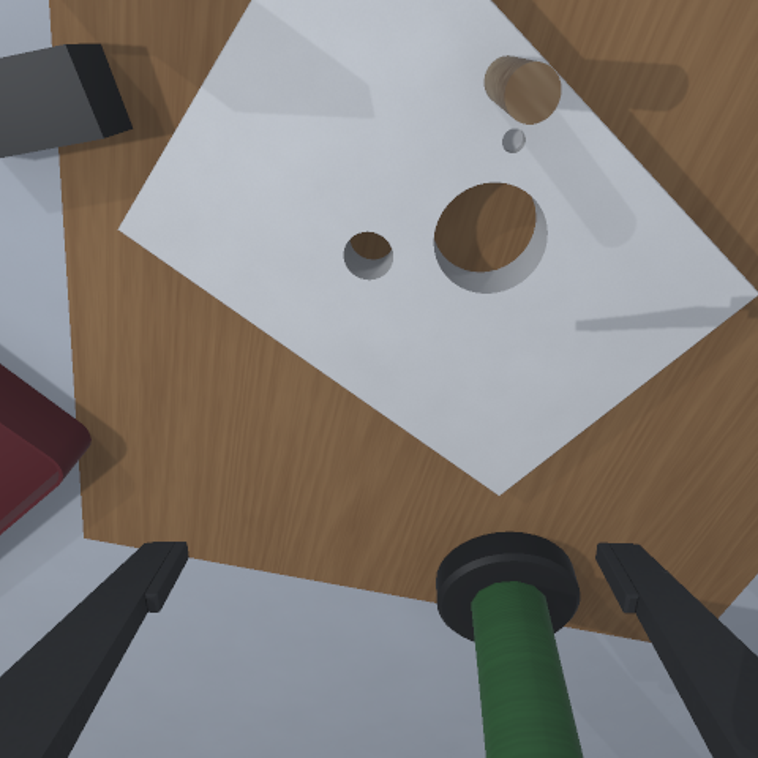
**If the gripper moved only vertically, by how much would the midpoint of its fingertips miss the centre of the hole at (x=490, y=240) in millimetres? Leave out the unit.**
39

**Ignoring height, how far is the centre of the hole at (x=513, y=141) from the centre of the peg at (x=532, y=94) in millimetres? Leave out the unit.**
20

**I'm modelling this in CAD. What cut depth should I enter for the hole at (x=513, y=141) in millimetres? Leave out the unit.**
6

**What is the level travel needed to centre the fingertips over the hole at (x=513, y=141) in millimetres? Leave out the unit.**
68

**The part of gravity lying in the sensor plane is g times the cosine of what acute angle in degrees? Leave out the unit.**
58

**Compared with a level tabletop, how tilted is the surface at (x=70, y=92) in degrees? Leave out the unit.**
0

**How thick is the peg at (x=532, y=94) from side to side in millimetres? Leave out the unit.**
15

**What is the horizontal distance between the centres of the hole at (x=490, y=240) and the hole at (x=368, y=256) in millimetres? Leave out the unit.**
50

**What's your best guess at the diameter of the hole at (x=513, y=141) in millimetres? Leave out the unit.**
9

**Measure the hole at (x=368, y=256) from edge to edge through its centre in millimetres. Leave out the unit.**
21

